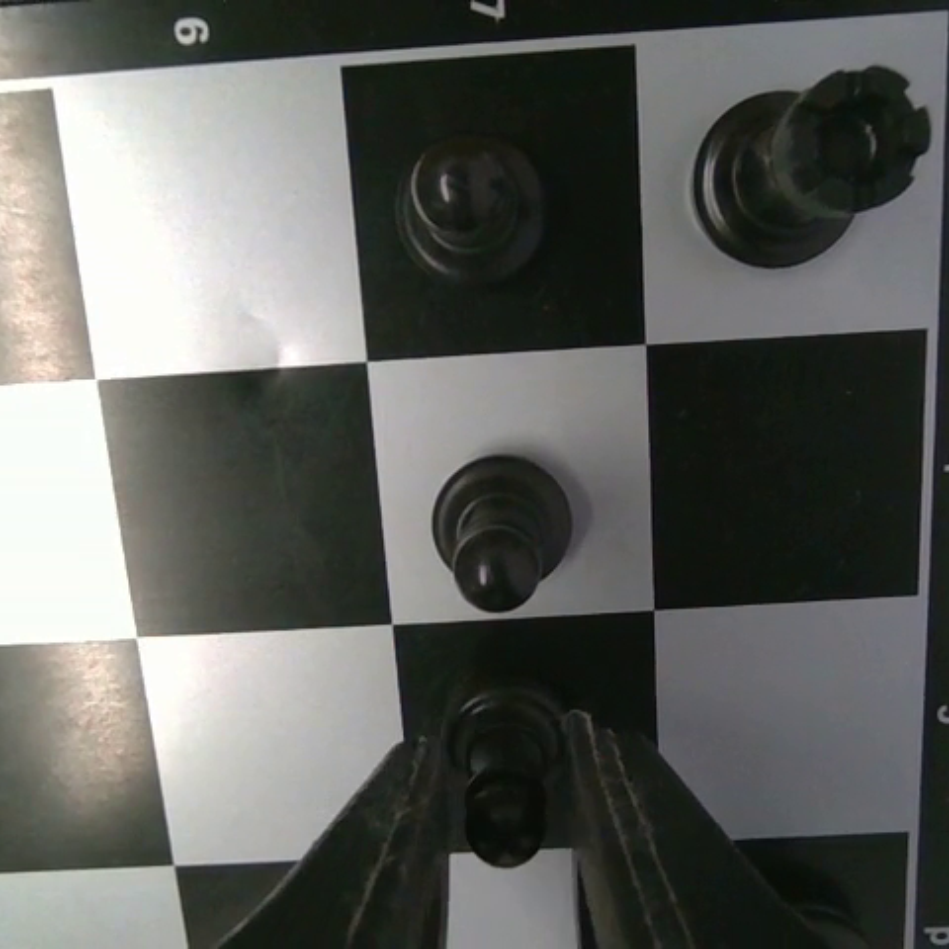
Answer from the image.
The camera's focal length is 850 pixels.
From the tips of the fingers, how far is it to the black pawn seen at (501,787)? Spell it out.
Eight millimetres
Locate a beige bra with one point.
Beige bra not visible
